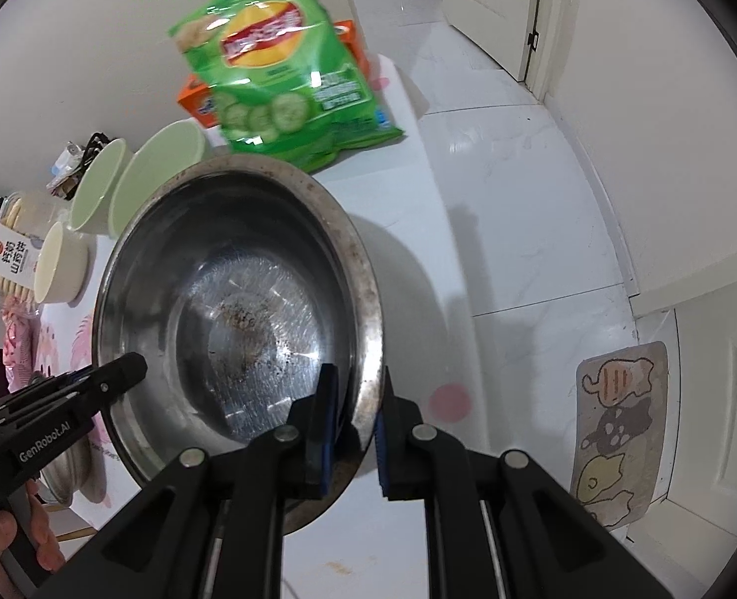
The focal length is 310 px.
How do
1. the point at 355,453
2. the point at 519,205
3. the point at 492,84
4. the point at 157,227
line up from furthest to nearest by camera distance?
the point at 492,84 → the point at 519,205 → the point at 157,227 → the point at 355,453

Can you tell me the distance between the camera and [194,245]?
16.0cm

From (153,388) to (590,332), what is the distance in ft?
3.417

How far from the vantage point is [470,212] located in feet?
3.017

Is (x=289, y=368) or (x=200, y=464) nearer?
(x=200, y=464)

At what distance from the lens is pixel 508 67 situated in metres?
0.980

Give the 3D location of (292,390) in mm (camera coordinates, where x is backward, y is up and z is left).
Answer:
(-151, -48, 39)

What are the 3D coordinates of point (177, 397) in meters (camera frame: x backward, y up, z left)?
(-0.159, -0.063, 0.120)

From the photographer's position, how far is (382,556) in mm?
156

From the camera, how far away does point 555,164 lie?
88.9 centimetres

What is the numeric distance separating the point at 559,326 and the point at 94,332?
1012 millimetres

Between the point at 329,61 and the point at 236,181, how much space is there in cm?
10.9

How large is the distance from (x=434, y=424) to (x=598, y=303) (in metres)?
0.935

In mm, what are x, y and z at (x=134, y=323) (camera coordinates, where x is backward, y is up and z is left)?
(-154, -16, 150)

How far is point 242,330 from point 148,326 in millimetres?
70

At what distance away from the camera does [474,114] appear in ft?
3.244

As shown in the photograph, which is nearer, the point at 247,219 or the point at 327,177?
the point at 247,219

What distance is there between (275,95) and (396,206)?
0.113 metres

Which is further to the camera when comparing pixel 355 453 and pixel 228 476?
pixel 355 453

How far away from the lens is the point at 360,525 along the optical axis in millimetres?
164

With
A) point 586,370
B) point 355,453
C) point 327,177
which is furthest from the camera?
point 586,370

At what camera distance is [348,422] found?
96 mm

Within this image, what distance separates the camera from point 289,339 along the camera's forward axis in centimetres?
15.6
